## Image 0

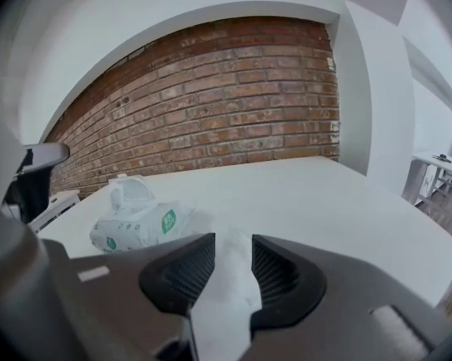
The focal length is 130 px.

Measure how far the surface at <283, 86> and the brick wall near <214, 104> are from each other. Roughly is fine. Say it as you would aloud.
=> Two hundred ninety-five millimetres
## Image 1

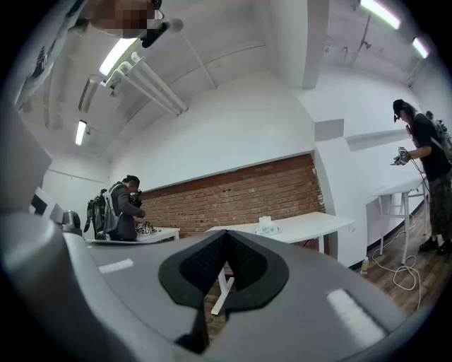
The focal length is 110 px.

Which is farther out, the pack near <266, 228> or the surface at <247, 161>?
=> The surface at <247, 161>
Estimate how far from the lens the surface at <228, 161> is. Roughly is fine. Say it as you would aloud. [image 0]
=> Five hundred fifty-five millimetres
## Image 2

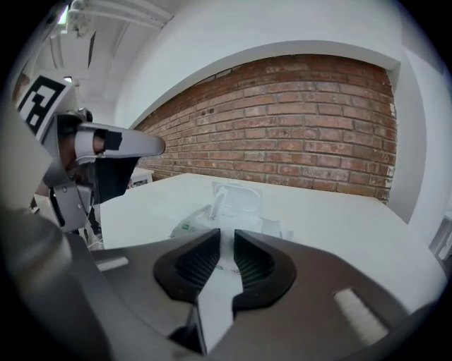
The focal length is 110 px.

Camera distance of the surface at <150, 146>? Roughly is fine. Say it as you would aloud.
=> One hundred eight millimetres
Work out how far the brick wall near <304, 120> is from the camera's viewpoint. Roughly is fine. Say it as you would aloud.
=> Three hundred sixty-nine millimetres
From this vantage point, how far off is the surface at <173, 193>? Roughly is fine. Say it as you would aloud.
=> Four hundred sixteen millimetres
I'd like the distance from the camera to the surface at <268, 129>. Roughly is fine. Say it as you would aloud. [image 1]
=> One thousand eighty-three millimetres
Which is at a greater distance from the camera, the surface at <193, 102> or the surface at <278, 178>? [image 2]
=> The surface at <193, 102>
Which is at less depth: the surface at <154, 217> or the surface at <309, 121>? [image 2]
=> The surface at <154, 217>
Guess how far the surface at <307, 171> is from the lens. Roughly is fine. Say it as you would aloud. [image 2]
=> Four hundred twelve millimetres
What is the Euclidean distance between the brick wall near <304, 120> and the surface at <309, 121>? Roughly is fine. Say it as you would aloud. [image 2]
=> Twenty-five millimetres
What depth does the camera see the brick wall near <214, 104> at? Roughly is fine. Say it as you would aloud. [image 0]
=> Four hundred sixty-seven millimetres
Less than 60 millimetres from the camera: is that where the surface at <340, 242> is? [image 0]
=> No
